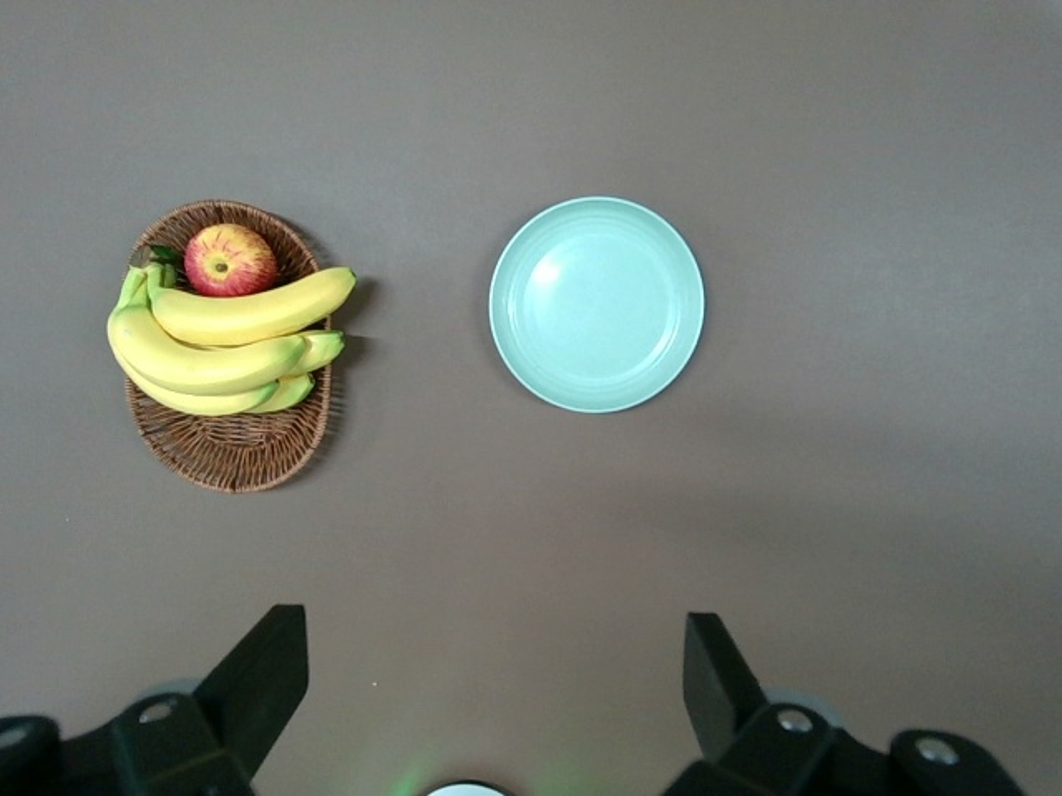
Not the length, the width: how wide is the mint-green plate located at <594, 286>?
Answer: approximately 198 millimetres
Would you mind estimating how wide the red-yellow apple is?
Answer: approximately 74 millimetres
If I'm looking through this camera, how far away is the wicker basket?
Answer: approximately 654 millimetres
